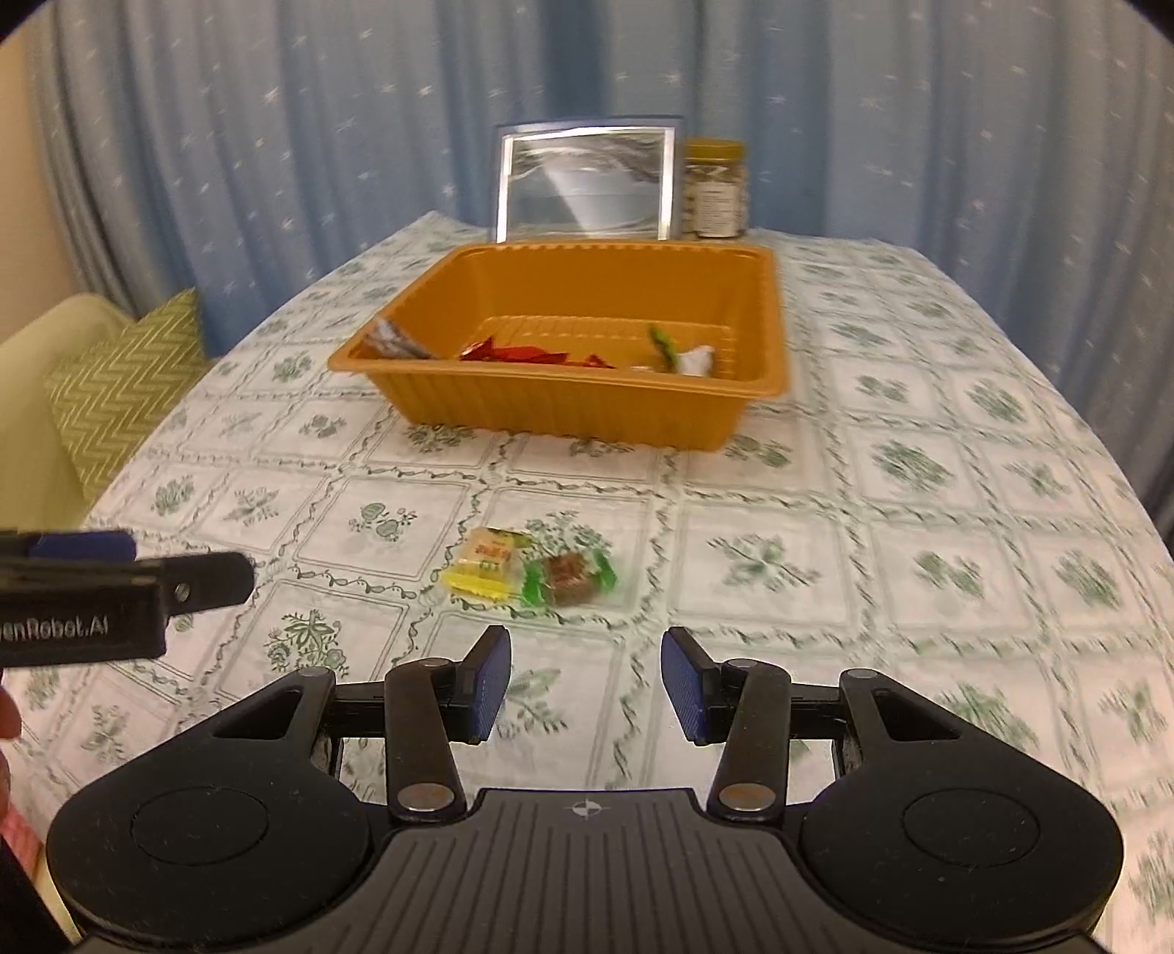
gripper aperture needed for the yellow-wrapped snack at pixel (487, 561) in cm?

3.3 centimetres.

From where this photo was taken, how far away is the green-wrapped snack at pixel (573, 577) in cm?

23.4 centimetres.

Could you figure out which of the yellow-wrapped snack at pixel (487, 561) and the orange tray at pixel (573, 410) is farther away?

The orange tray.

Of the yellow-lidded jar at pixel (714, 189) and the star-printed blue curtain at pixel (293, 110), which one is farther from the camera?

The star-printed blue curtain.

